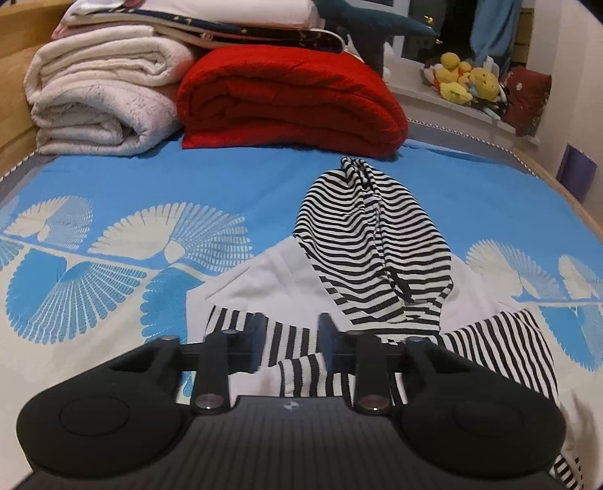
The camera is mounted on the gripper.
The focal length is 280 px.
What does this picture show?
It shows a black gripper in front of a striped hooded garment laid out on a bed, with folded bedding behind it.
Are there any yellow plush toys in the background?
Yes, there are yellow plush toys on the ledge at the upper right.
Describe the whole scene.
A black-and-white striped hooded top with pale panels is spread out on a bed with a blue and cream patterned cover. Folded bedding, including a puffy red piece and a whitish one, is piled at the far end, and yellow plush toys sit on a ledge in the background. A black gripper fills the bottom of the view.
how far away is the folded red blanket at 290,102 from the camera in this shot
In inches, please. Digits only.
22.7
